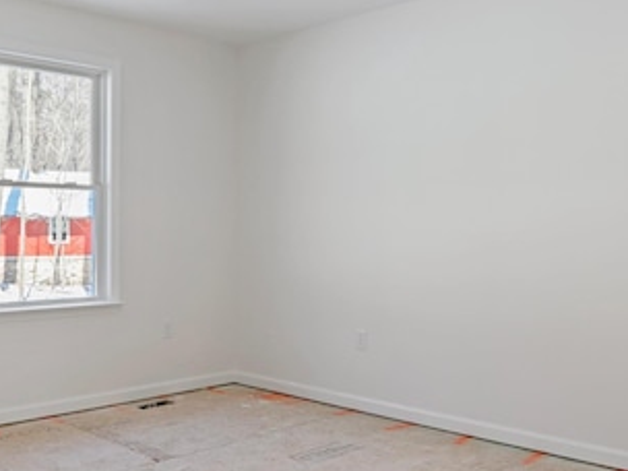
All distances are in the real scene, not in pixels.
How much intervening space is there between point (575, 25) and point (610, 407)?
201cm

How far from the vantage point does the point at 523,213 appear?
407 cm

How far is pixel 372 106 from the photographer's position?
15.6 ft

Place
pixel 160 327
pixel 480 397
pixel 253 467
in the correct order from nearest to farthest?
pixel 253 467 → pixel 480 397 → pixel 160 327

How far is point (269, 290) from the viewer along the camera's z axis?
5.39m

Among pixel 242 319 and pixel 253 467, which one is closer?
pixel 253 467

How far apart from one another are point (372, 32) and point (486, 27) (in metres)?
0.82

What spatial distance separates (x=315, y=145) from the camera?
16.7 feet

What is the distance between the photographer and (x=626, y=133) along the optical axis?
3.71 metres

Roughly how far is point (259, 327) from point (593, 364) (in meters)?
2.52

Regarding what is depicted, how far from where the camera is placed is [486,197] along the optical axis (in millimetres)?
4220

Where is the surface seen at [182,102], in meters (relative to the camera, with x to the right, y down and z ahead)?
(-0.98, -0.99, 5.29)

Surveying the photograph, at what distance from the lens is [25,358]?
14.4 feet

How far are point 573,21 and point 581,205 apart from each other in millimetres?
975

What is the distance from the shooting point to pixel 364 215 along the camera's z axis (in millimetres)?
4811

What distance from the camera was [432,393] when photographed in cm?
443

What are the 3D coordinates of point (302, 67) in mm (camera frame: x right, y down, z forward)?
(-91, -1208, 5182)

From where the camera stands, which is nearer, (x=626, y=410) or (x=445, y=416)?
(x=626, y=410)

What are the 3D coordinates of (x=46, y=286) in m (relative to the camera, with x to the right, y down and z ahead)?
(-1.78, 0.34, 4.62)

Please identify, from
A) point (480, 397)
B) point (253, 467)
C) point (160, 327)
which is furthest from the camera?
point (160, 327)

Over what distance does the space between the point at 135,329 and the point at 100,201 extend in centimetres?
93

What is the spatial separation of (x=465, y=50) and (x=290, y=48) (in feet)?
4.81
